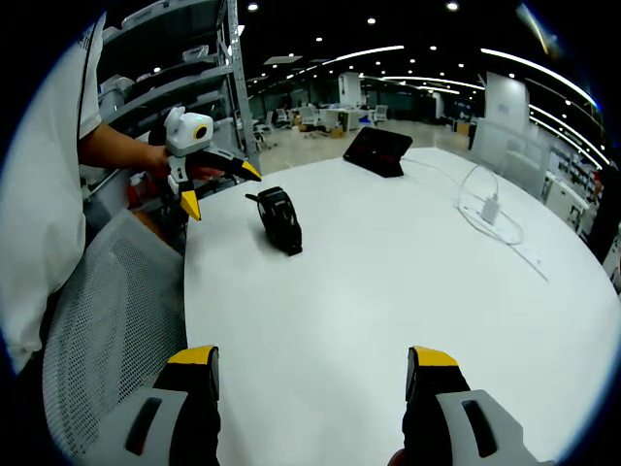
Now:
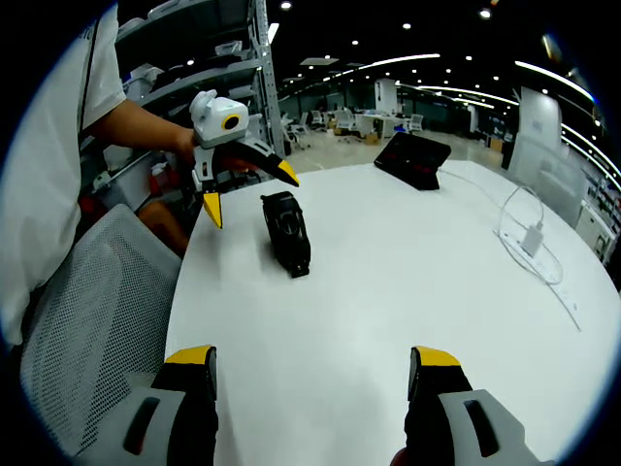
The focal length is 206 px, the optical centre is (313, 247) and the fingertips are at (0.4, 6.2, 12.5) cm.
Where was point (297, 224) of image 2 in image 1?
[289, 211]
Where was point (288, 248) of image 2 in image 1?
[283, 233]
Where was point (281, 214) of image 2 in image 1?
[276, 203]
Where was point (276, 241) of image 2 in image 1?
[271, 229]
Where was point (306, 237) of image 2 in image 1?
[296, 222]
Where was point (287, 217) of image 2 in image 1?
[282, 206]
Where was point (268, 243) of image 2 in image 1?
[263, 232]
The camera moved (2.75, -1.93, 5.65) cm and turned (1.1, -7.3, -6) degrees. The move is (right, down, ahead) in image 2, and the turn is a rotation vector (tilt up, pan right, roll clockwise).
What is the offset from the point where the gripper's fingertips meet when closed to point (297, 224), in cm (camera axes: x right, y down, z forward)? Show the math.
Same point in image 1: (289, 211)
Lens distortion: small
Without the rotation = (289, 211) rotated by (-1.1, 7.3, 6) degrees = (319, 214)
Parallax in x = 319 - 297 = 22 px
Pixels from centre = 319 - 313 = 6 px
Depth = (focal length × move right - pixels from centre × move ahead) / parallax = (206 × 2.75 - 6 × 5.65) / 22 = (566.5 - 33.9) / 22 = 532.6 / 22 = 24.2 cm
Right of the camera = (x - centre x) × depth / focal length = (297 - 313) × 24.2 / 206 = -1.9 cm
Down from the camera = (y - centre y) × depth / focal length = (224 - 247) × 24.2 / 206 = -2.7 cm
From the fingertips = (right, down, depth) - fingertips = (-1.9, -2.7, 24.2) - (0.4, 6.2, 12.5) = (-2.3, -8.9, 11.7) cm
Is that point where the fingertips would close? no
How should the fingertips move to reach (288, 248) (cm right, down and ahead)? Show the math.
Same point in image 1: (283, 233)
Lens distortion: small
Without the rotation = (283, 233) rotated by (-1.1, 7.3, 6) degrees = (311, 235)
Parallax in x = 311 - 288 = 23 px
Pixels from centre = 311 - 313 = -2 px
Depth = (focal length × move right - pixels from centre × move ahead) / parallax = (206 × 2.75 - (-2) × 5.65) / 23 = (566.5 - (-11.3)) / 23 = 577.8 / 23 = 25.1 cm
Right of the camera = (x - centre x) × depth / focal length = (288 - 313) × 25.1 / 206 = -3.0 cm
Down from the camera = (y - centre y) × depth / focal length = (248 - 247) × 25.1 / 206 = 0.1 cm
From the fingertips = (right, down, depth) - fingertips = (-3.0, 0.1, 25.1) - (0.4, 6.2, 12.5) = (-3.4, -6.1, 12.6) cm
Is that point where the fingertips would close? no
